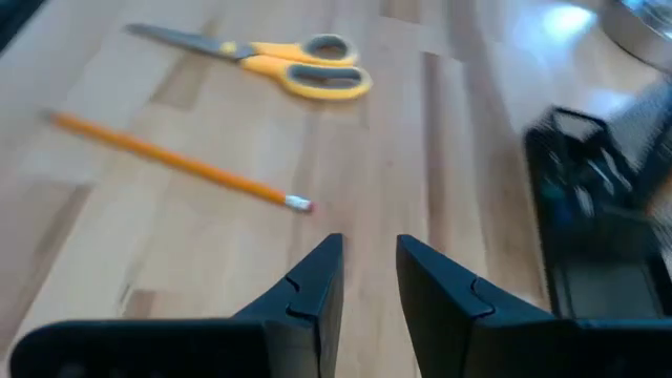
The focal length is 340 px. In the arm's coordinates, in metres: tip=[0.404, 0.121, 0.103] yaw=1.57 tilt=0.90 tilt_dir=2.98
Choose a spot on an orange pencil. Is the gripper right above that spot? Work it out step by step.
Orange pencil: at (85, 127)
Where the gripper would land: (325, 312)
Gap right in the image ≈ -0.162 m
Gap up in the image ≈ 0.107 m
Image right, in the arm's axes = (cos(yaw), sin(yaw)) = (cos(1.57), sin(1.57)) = (0.001, 1.000)
Image up, in the arm's axes = (-sin(yaw), cos(yaw)) = (-1.000, 0.001)
Move = gap right × image right + gap up × image up = -0.162 × (0.001, 1.000) + 0.107 × (-1.000, 0.001) = (-0.107, -0.162) m
Target = tip + move = (0.404, 0.121) + (-0.107, -0.162) = (0.297, -0.041) m
Distance to move = √((-0.107)² + (-0.162)²) = 0.194 m
Lined up (within 0.02 m)? 0.194 ≥ 0.02, so no
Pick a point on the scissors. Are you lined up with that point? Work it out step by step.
Scissors: at (311, 64)
Where the gripper would land: (325, 312)
Gap right in the image ≈ -0.019 m
Gap up in the image ≈ 0.191 m
Image right, in the arm's axes = (cos(yaw), sin(yaw)) = (cos(1.57), sin(1.57)) = (0.001, 1.000)
Image up, in the arm's axes = (-sin(yaw), cos(yaw)) = (-1.000, 0.001)
Move = gap right × image right + gap up × image up = -0.019 × (0.001, 1.000) + 0.191 × (-1.000, 0.001) = (-0.191, -0.019) m
Target = tip + move = (0.404, 0.121) + (-0.191, -0.019) = (0.213, 0.102) m
Distance to move = √((-0.191)² + (-0.019)²) = 0.192 m
Lined up (within 0.02 m)? 0.192 ≥ 0.02, so no
